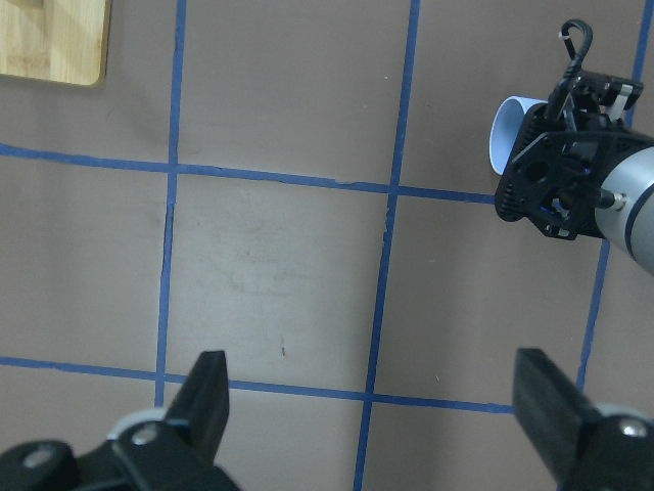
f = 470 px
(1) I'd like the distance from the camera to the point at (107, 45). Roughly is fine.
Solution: Roughly 20 inches.
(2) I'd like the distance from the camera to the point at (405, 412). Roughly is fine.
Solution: Roughly 21 inches.
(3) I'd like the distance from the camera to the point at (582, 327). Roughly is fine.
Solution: Roughly 21 inches.
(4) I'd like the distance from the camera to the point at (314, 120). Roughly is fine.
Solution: Roughly 20 inches.
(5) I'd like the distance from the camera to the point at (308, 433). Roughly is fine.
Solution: Roughly 21 inches.
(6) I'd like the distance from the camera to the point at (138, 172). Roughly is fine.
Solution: Roughly 20 inches.
